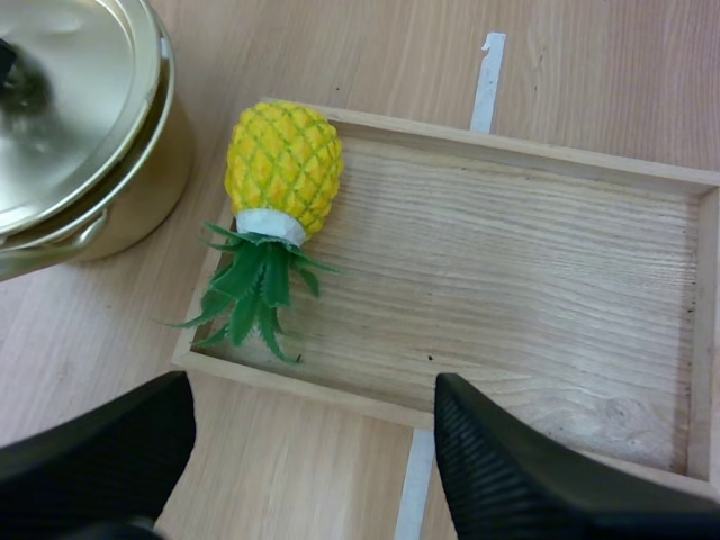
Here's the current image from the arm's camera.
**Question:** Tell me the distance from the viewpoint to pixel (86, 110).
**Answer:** 205 millimetres

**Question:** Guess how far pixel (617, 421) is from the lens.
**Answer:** 210 millimetres

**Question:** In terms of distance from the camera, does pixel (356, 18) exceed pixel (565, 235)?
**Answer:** yes

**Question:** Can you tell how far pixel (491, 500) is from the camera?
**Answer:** 77 millimetres

